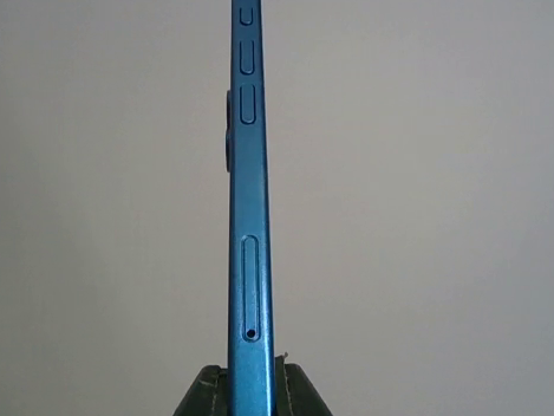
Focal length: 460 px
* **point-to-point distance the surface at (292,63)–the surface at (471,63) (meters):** 0.20
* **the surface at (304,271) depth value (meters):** 0.52
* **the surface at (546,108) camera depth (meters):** 0.53
